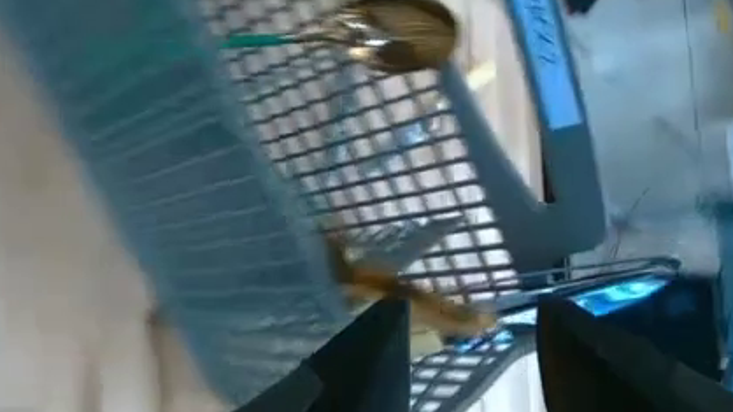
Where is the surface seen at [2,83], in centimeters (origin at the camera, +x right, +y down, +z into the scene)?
(-15.6, -5.3, 26.3)

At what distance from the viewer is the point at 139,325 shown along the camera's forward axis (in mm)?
288

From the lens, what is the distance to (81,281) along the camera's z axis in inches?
10.75

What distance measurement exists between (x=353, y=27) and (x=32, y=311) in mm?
183

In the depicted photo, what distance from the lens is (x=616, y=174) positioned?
9.178ft

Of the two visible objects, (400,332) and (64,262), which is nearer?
(400,332)

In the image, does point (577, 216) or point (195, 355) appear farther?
point (195, 355)

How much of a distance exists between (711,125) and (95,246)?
430.7 cm

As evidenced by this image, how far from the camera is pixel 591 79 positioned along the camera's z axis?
2727 mm

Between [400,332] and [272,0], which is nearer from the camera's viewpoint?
[400,332]

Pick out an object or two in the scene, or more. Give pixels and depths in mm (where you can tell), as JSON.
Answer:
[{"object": "green-handled gold spoon", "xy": [390, 28], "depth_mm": 239}, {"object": "short gold stretch", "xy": [365, 274]}]

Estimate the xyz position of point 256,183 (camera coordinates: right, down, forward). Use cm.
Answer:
(-3.9, -0.8, 21.4)

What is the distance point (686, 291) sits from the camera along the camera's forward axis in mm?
2312

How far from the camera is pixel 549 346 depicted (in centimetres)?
9.3

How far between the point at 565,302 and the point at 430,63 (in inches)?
6.66

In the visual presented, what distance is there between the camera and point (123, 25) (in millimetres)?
218

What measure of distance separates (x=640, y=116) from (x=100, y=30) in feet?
11.285

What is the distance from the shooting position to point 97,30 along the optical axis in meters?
0.230
